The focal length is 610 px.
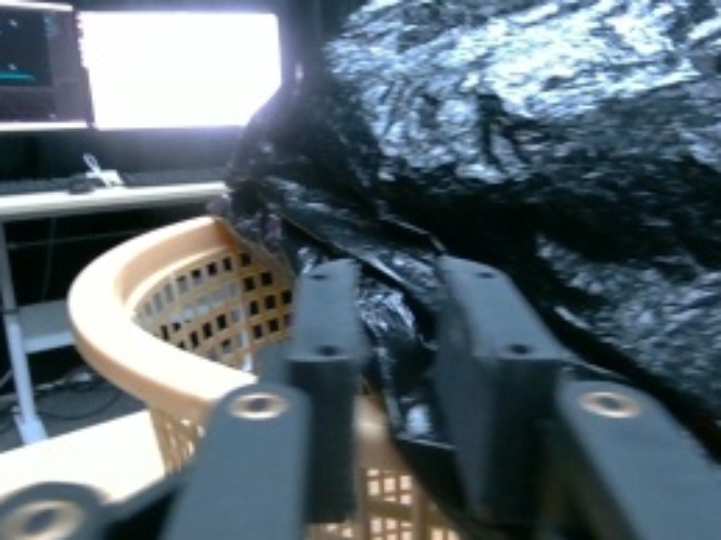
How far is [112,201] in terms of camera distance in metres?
1.514

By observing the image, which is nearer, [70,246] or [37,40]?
[37,40]

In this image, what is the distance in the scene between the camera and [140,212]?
1.968 meters

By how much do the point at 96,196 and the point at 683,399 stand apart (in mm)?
1587

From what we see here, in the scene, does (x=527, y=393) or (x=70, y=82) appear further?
(x=70, y=82)

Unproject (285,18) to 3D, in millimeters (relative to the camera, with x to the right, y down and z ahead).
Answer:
(-286, -947, 2272)

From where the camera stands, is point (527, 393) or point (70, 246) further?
point (70, 246)

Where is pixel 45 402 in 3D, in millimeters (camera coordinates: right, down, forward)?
(-1015, 427, 1895)

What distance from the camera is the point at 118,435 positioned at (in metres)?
0.571

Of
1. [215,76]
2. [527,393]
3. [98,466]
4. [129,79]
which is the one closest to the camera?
[527,393]

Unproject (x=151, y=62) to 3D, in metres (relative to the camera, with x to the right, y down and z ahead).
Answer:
(-0.635, -0.629, 1.813)

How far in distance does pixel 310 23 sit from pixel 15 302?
146.6 centimetres

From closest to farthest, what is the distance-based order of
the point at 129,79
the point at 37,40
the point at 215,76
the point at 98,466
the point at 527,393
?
the point at 527,393 < the point at 98,466 < the point at 37,40 < the point at 129,79 < the point at 215,76

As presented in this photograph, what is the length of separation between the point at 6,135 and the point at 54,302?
1.739 ft

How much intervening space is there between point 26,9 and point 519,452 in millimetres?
1923

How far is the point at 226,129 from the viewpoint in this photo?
2021mm

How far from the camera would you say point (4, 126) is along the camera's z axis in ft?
5.270

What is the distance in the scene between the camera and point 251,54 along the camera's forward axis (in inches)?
78.02

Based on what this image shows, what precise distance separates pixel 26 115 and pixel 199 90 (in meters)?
0.512

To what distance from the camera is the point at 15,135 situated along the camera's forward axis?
5.498 feet

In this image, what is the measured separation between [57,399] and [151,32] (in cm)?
119.6

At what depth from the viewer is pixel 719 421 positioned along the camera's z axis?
5.24 inches

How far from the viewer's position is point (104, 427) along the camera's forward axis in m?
0.586
